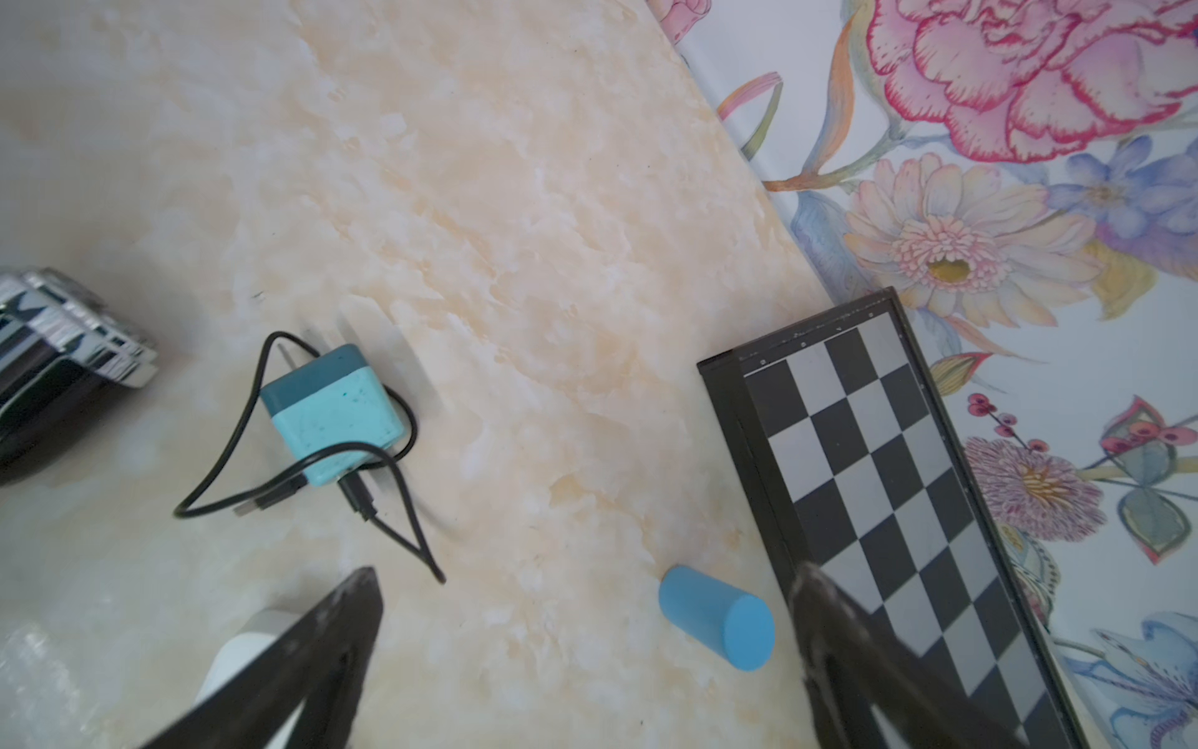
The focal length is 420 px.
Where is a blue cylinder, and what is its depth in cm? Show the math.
Location: (716, 616)
Edge pixels: (700, 641), (737, 588)
Apparent span = sqrt((737 - 700)^2 + (641 - 588)^2) = 65 px
Physical span: about 3.2 cm
Distance from the camera = focal length * physical span / apparent span = 420 * 3.2 / 65 = 20.7 cm
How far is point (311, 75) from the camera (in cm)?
23.2
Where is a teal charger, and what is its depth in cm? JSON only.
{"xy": [334, 416], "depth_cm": 17.6}
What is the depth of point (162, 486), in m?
0.174
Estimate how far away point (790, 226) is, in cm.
34.9
